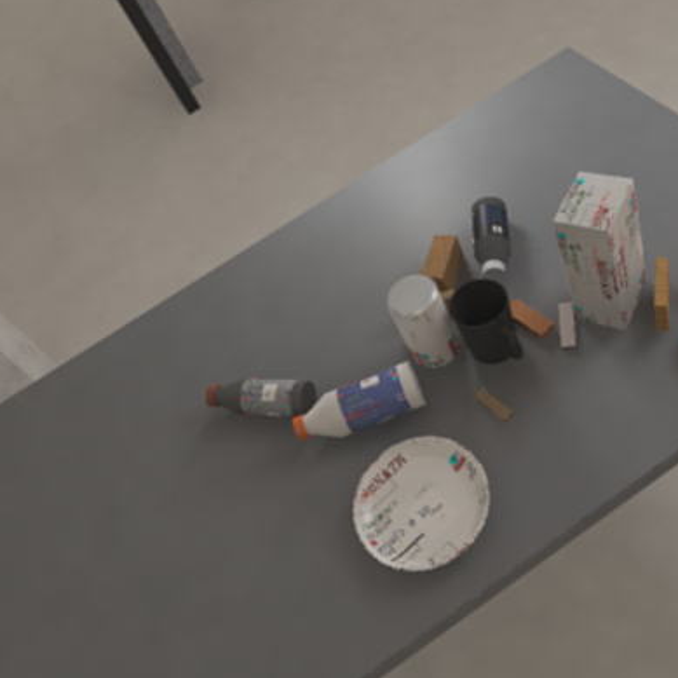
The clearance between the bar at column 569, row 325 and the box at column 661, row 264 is 9.9 centimetres.
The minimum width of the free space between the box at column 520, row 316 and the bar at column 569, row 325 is 0.7 centimetres.
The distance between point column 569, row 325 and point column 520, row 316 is 6.4 centimetres.
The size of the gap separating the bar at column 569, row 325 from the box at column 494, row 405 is 10.6 centimetres.
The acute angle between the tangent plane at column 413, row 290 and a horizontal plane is 0 deg.
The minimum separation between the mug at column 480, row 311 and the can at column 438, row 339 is 0.7 centimetres.
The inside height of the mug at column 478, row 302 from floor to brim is 8.5 centimetres.
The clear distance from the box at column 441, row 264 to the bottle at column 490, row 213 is 2.0 centimetres.
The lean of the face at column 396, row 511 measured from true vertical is 90 deg.
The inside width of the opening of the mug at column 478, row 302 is 7.3 centimetres.
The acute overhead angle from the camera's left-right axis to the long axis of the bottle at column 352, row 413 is 11 deg.
